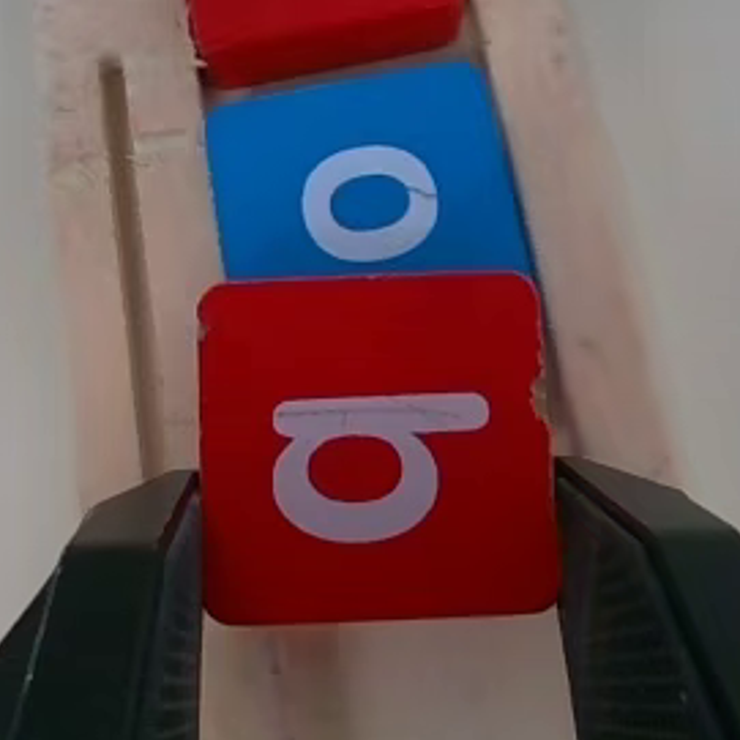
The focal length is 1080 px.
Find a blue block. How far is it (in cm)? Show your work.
Location: (372, 173)
Endpoints: (217, 204), (509, 165)
Size in pixels = sqrt((509 - 217)^2 + (204 - 165)^2) = 295 px
Real size: about 3.2 cm
Depth = focal length * real size / size in pixels = 1080 * 3.2 / 295 = 11.7 cm
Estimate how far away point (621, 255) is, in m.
0.119
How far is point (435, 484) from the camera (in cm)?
9.5
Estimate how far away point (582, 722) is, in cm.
9.5
